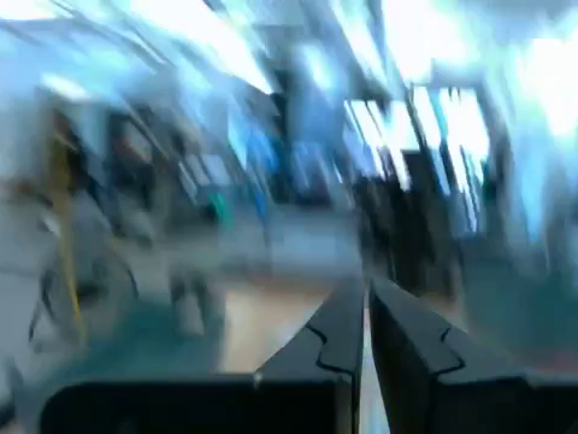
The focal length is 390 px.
Estimate depth: point (143,83).
[a] 4.84m
[b] 2.13m
[c] 3.21m
[d] 7.29m

[c]

Work out whether point (139,62) or point (271,309) is the more distant one.
[a] point (139,62)
[b] point (271,309)

[a]

From this vantage point, how far off is point (325,297)?
[a] 1.36m
[b] 0.80m
[c] 0.47m
[d] 2.31m

[b]

Seen from the camera, which is farther off, point (160,380) or point (36,88)?
[a] point (36,88)
[b] point (160,380)

[a]

How far does point (133,68) lie from the point of view of this shot?
[a] 2.19m
[b] 4.62m
[c] 6.71m
[d] 3.18m

[d]

Next, the distance between point (160,380) and point (325,297).
[a] 0.30m
[b] 0.78m
[c] 1.26m
[d] 0.48m

[b]

